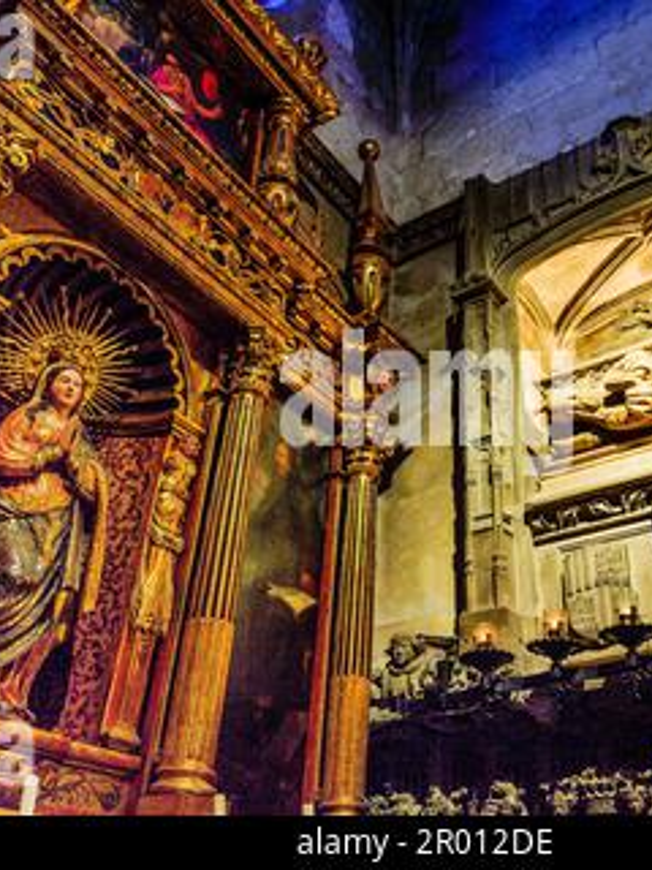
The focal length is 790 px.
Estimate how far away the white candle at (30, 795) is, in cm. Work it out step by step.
Opposite edges: (32, 770), (27, 815)
Physical size ≈ 22.0 cm
Apparent size = sqrt((32 - 27)^2 + (815 - 770)^2) = 45 px
Distance = focal length * physical size / apparent size = 790 * 22.0 / 45 = 386.2 cm
